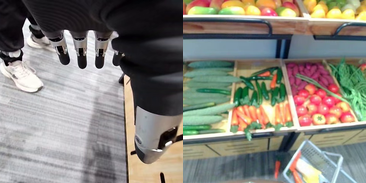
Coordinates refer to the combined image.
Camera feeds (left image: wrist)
- Let me check the distance from the point at 54,28 to the grey floor at 46,126. In mm, please. Return JSON.
- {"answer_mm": 580}
- Is the point at 166,107 further back in the scene than the point at 72,89? Return JSON.
- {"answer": false}
- Under 1000 millimeters from the camera, the grey floor at 46,126? Return JSON.
- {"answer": true}
- depth from camera for the point at 54,28
In mm, please. Return JSON.
- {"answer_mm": 84}
